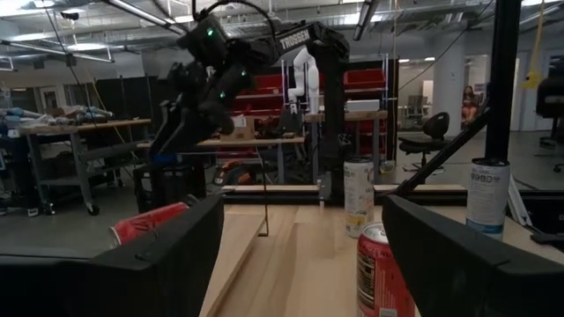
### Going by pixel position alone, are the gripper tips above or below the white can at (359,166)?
Below

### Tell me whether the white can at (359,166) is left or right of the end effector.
Right

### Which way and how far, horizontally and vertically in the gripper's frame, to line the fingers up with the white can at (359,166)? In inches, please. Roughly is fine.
Right 5 in, down 5 in

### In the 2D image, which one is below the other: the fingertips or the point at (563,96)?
The fingertips

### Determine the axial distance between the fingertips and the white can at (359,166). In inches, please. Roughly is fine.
16 in

